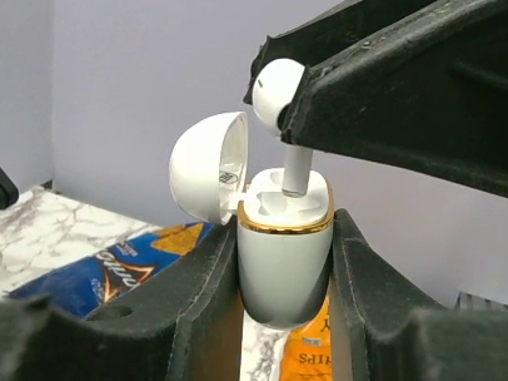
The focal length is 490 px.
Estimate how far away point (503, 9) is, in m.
0.099
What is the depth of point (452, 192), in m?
0.721
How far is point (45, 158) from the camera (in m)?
0.873
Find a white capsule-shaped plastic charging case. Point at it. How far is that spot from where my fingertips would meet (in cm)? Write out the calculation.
Where the fingertips would meet: at (288, 222), depth ≈ 14.9 cm
White capsule-shaped plastic charging case: at (283, 229), depth ≈ 10.7 cm
Forward = object depth - fingertip depth = 10.7 - 14.9 = -4.2 cm
Right of the fingertips ≈ 0.1 cm
Down from the fingertips ≈ -0.4 cm
Straight-line distance = sqrt(forward^2 + right^2 + down^2) = sqrt((-4.2)^2 + 0.1^2 + (-0.4)^2) = 4.2 cm
